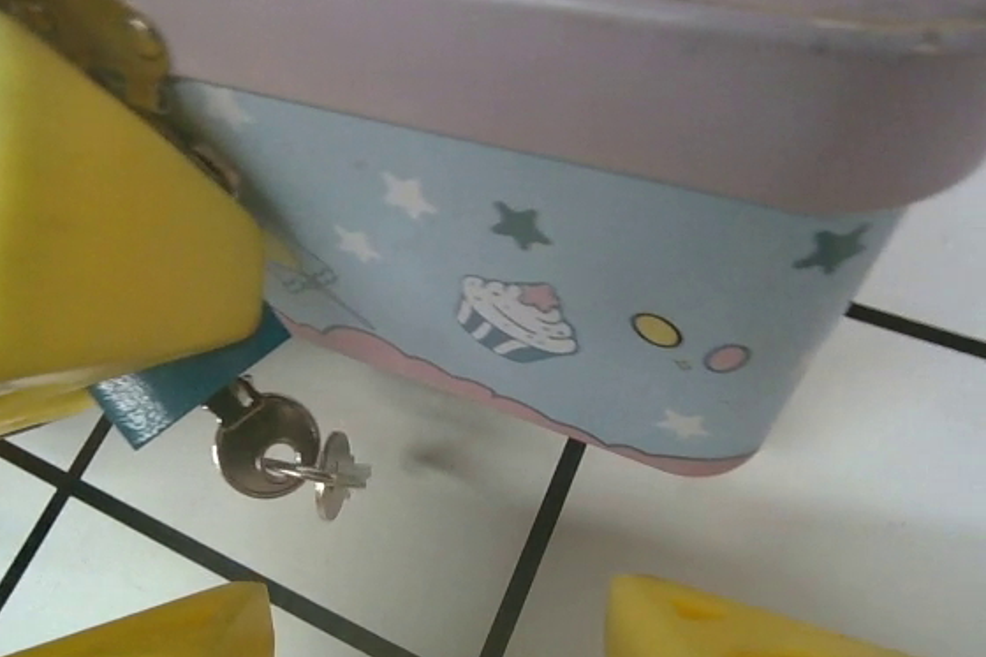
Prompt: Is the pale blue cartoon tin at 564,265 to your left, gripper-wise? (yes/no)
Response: no

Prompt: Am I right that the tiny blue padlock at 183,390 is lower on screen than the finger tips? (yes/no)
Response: no

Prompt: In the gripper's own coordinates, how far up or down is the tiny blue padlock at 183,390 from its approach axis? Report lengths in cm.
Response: 3.1 centimeters up

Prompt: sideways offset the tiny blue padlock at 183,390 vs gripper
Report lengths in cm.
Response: 3.1 centimeters left

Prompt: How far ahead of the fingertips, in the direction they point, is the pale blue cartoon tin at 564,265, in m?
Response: 0.008 meters

